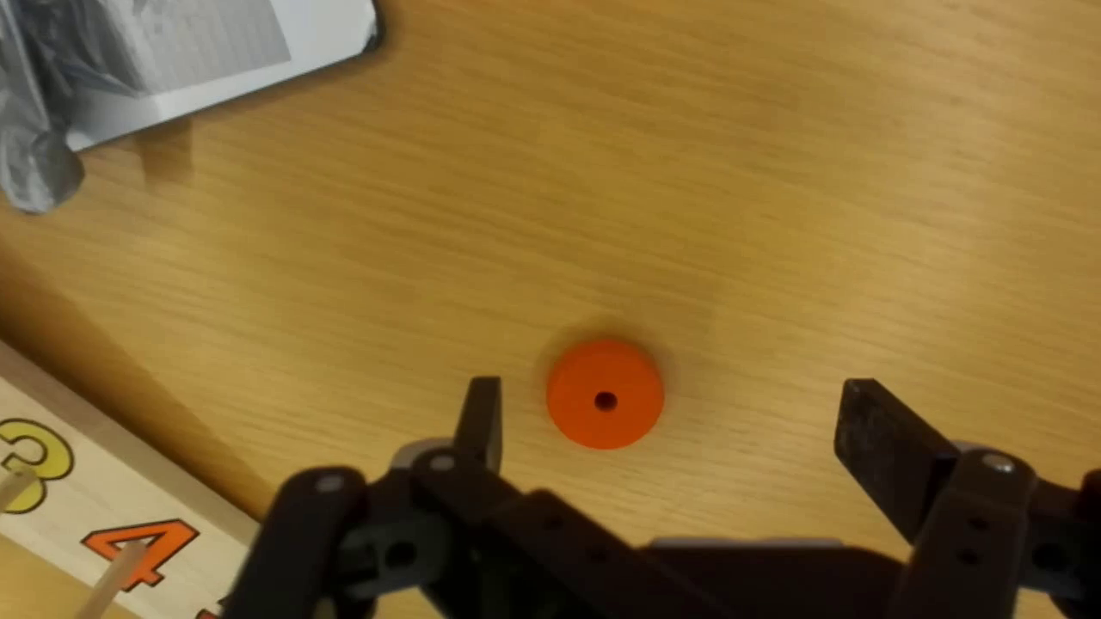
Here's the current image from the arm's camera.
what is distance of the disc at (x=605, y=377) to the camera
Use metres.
Around 0.20 m.
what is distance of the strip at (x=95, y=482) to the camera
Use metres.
Around 0.20 m.
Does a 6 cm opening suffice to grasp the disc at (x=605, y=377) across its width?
Yep
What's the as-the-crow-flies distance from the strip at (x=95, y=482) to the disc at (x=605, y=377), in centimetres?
Close to 17 cm.
